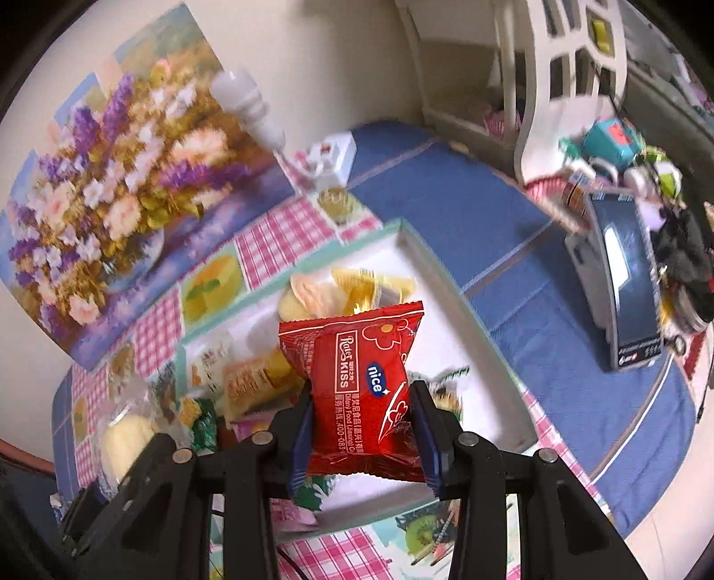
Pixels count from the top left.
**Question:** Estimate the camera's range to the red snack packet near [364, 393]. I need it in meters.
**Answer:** 0.101 m

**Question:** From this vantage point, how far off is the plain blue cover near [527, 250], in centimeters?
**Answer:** 24.3 cm

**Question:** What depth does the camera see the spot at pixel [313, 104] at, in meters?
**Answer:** 0.380 m

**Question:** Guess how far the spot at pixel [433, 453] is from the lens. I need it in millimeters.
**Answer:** 73 mm

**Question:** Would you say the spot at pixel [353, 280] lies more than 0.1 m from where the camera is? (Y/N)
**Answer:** Y

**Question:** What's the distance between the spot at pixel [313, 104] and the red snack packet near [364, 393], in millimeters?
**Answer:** 500 mm

